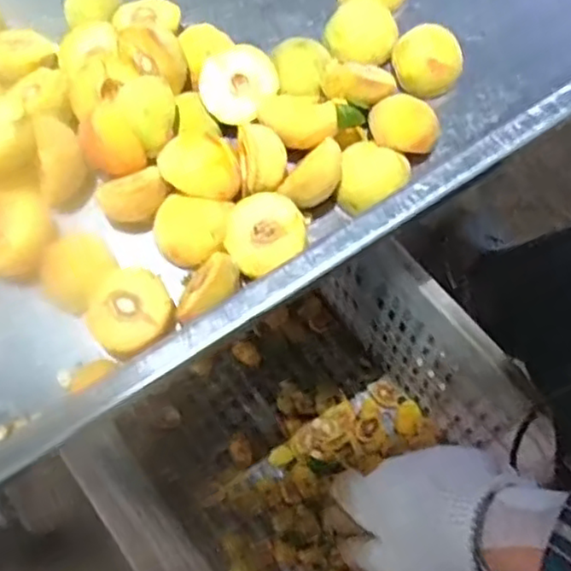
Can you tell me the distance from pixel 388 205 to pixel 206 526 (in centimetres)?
50.9

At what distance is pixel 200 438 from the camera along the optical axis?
0.849 m

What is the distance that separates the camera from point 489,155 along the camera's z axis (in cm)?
48.4

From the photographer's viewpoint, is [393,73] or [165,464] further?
[165,464]

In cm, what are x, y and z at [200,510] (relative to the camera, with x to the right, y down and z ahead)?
(-10.6, 27.8, 81.4)

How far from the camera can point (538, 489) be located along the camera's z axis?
0.416 metres

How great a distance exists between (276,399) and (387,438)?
0.150 metres

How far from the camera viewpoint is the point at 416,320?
684mm

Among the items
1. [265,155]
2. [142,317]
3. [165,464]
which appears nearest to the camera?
[142,317]

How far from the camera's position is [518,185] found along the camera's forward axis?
99.4 cm

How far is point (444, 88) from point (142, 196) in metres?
0.260

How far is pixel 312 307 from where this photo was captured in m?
0.920

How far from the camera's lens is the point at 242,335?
2.931 feet

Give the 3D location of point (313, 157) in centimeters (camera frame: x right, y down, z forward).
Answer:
(2.0, -9.3, 49.8)

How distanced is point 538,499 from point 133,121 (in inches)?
15.48

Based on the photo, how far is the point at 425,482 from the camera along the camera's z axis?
0.413 meters

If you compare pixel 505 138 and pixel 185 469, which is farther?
pixel 185 469

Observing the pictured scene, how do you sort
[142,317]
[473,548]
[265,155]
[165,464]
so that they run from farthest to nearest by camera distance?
[165,464] > [265,155] > [142,317] > [473,548]

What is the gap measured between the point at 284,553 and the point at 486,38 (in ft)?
1.968

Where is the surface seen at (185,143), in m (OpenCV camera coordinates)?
(-0.078, -0.109, 0.524)

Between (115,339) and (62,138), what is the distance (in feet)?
0.541

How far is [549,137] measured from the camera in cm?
100.0

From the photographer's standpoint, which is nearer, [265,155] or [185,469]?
[265,155]
